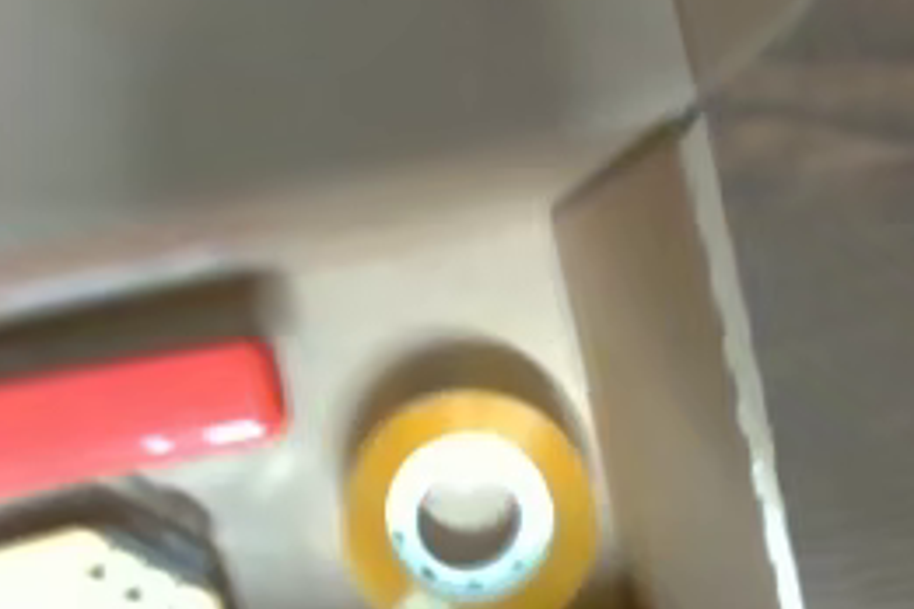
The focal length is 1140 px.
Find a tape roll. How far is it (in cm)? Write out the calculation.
Pixel: (464, 439)
Edges: (348, 519), (597, 519)
Size in pixels = 597 - 348 = 249 px
Real size ≈ 5.4 cm
Depth = focal length × real size / size in pixels = 1140 × 5.4 / 249 = 24.7 cm
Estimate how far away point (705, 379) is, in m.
0.183
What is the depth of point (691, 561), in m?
0.216
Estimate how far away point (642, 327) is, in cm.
21.2
